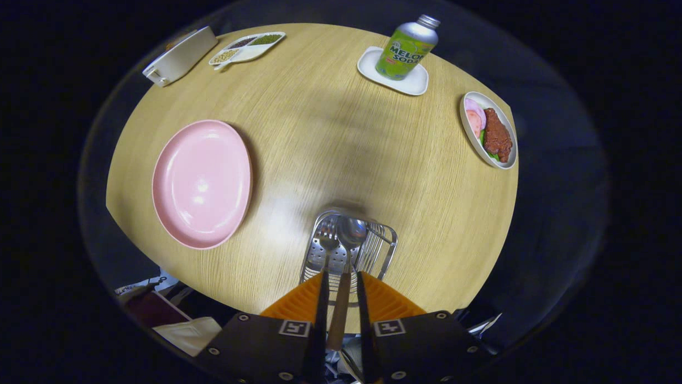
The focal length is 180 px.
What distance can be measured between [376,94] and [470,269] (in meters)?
0.416

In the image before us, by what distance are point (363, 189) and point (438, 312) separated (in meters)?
0.199

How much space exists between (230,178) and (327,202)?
141 mm

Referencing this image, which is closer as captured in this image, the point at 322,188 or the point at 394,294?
the point at 394,294

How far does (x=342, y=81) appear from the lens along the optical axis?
24.7 centimetres

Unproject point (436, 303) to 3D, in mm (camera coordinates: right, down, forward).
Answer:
(185, 244, 250)

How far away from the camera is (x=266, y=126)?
9.12 inches

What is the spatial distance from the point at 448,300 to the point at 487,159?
32.8 centimetres

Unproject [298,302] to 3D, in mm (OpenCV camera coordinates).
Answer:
(-26, 75, 87)

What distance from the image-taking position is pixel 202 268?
0.208m

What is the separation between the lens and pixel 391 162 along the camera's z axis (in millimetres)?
252

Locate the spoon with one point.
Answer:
(349, 238)

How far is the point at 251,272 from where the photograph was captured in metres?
0.219

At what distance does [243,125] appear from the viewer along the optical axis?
0.742ft

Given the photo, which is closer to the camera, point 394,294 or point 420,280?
point 394,294

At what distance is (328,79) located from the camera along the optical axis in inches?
9.62

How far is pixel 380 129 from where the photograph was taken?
0.252m

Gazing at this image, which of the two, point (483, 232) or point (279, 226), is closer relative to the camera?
point (279, 226)
